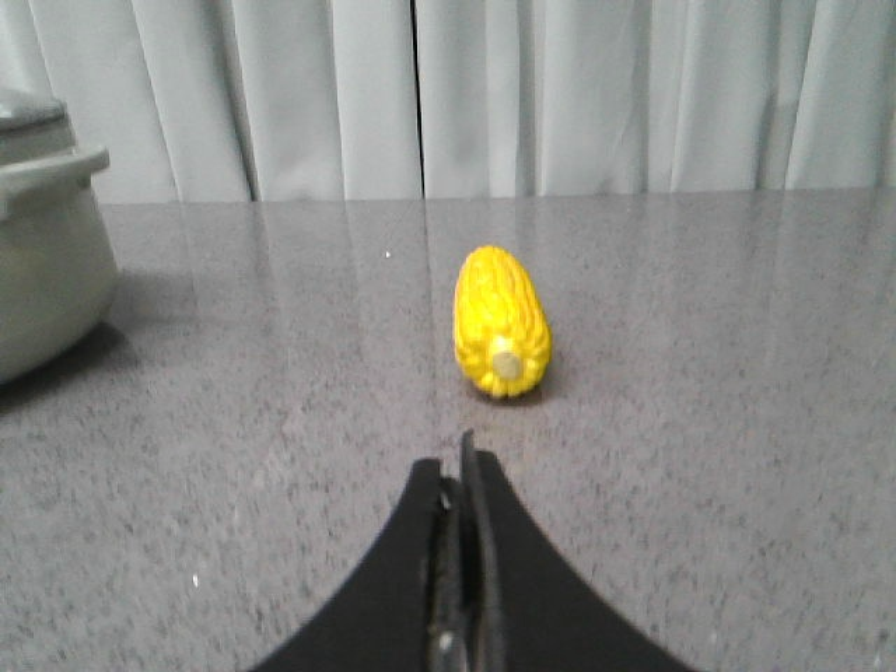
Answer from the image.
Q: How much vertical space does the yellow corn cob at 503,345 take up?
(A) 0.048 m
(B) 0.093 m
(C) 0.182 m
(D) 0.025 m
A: A
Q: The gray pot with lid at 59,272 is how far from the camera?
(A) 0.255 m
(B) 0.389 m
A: B
